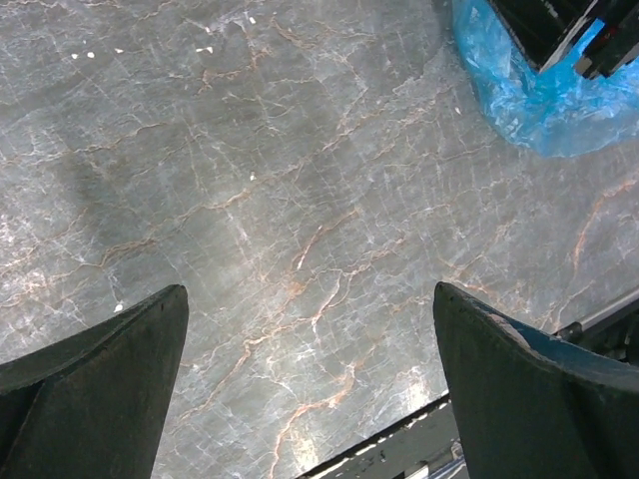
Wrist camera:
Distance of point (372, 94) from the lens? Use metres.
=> approximately 0.290m
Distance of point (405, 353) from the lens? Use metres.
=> approximately 0.335m
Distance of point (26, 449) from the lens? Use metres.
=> approximately 0.065m
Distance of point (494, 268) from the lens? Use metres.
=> approximately 0.366m
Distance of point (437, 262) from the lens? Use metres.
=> approximately 0.336m
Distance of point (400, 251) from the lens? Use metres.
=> approximately 0.319m
